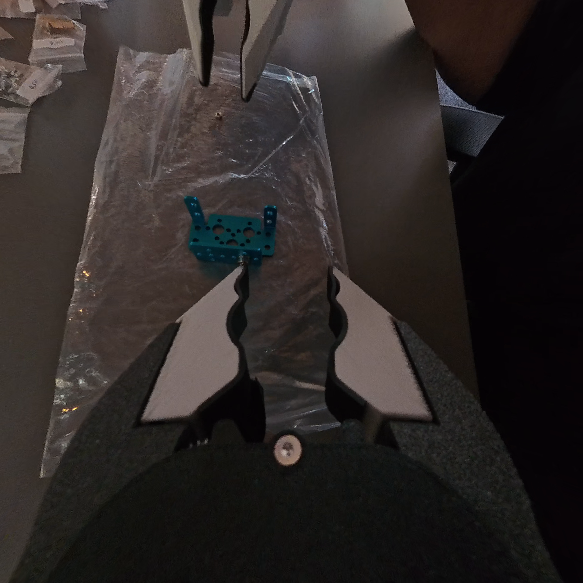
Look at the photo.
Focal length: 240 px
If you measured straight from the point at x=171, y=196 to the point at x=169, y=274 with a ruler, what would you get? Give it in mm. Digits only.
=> 59
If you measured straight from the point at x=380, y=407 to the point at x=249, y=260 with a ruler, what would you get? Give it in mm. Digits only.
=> 121
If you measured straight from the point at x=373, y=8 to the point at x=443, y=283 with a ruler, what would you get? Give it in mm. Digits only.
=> 336
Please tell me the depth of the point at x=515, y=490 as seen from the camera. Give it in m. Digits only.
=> 0.049
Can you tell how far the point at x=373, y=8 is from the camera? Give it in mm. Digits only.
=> 283
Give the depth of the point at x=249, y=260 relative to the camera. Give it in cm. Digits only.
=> 16.1
